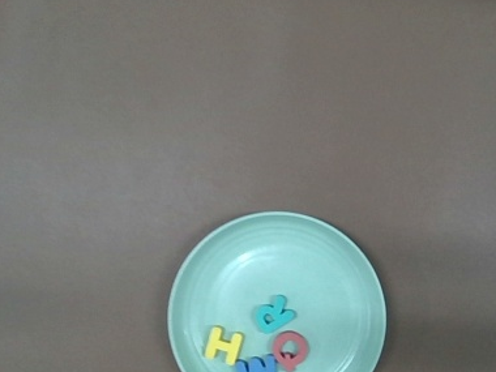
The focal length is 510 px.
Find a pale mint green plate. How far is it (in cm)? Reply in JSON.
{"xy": [264, 256], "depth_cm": 48.2}
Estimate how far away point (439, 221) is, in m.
0.484
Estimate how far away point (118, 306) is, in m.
0.491
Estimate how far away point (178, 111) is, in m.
0.485
